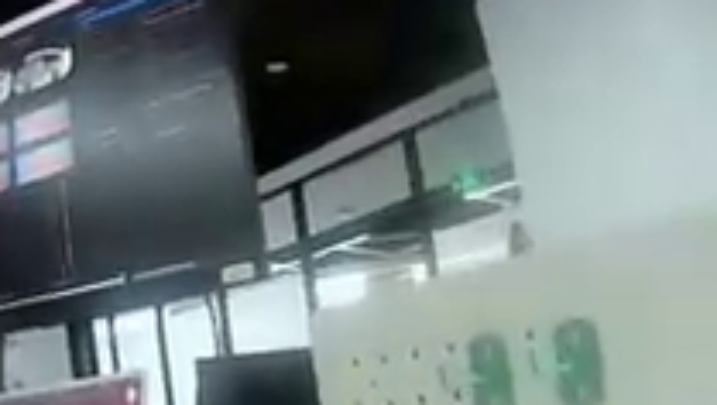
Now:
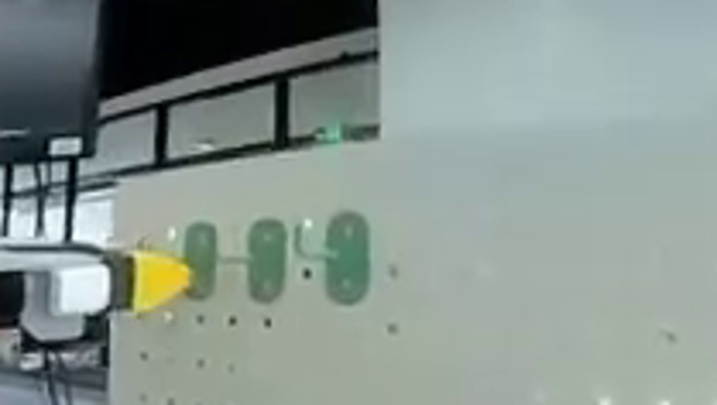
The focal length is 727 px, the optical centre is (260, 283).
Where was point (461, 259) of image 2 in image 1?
[698, 350]
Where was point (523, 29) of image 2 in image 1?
[631, 38]
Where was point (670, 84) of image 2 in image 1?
out of view
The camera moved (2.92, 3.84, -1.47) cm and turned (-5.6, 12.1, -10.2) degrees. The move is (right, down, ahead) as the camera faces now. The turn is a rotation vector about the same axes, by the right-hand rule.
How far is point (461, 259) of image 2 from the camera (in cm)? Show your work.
Match in image 1: (698, 350)
Lens distortion: too large to triangulate
Depth by eye ≈ 31.5 cm
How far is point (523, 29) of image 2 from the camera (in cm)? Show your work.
Match in image 1: (631, 38)
Lens distortion: too large to triangulate
Depth by eye ≈ 271.9 cm
